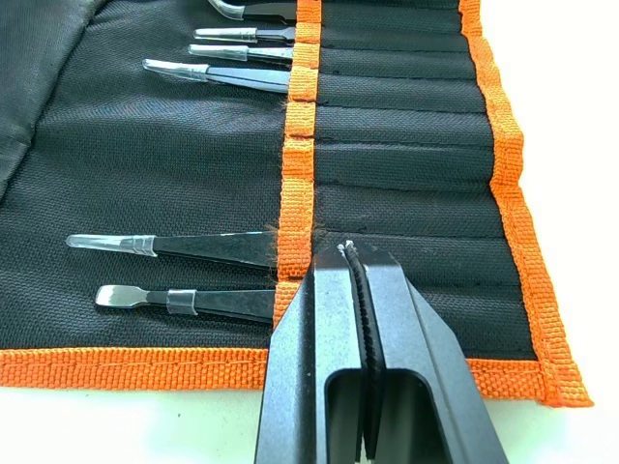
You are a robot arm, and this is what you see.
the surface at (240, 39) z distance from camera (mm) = 152
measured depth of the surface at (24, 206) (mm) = 113
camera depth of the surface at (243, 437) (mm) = 91
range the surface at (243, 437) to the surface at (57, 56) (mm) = 144
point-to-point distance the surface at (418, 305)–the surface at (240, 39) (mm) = 131
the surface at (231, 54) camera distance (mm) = 147
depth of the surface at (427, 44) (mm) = 155
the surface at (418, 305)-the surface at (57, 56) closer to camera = surface at (418, 305)
